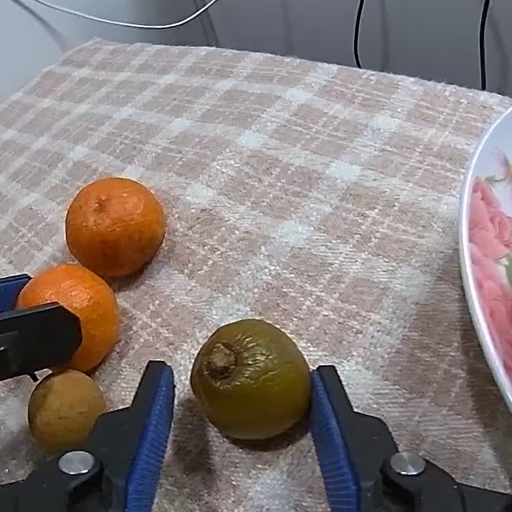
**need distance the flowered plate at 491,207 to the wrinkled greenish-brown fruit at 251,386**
About 8.3 cm

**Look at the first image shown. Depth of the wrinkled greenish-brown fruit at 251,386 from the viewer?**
About 10.7 cm

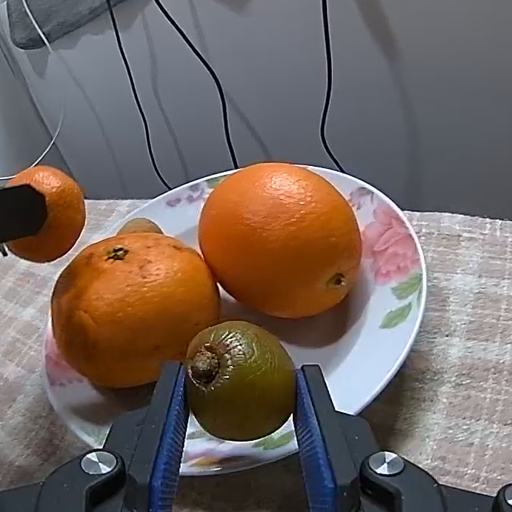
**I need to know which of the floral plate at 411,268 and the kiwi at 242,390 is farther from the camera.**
The floral plate

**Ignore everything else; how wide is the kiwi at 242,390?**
About 2.7 cm

